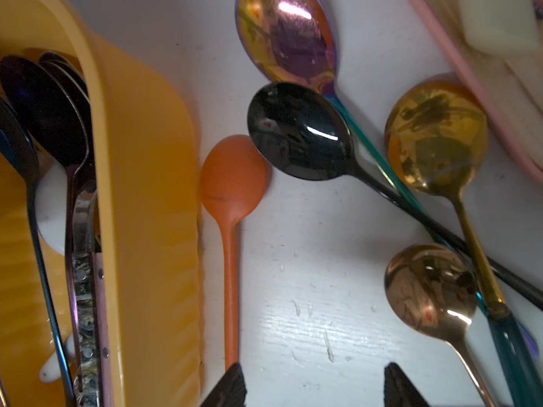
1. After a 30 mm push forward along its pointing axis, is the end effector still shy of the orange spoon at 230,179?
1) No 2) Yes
2) Yes
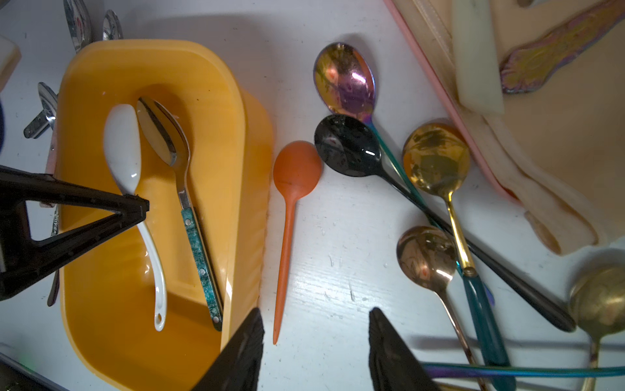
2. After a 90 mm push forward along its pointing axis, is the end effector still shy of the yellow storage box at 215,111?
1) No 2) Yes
2) Yes
